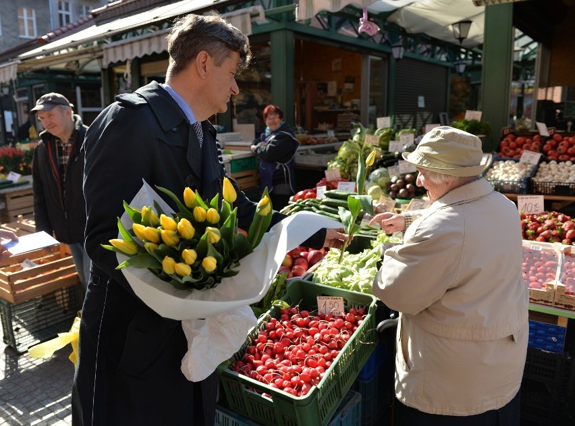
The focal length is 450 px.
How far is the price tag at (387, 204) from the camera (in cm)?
396.7
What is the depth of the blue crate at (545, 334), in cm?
252.3
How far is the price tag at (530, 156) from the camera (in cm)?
461.3
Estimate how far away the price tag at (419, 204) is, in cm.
380.7
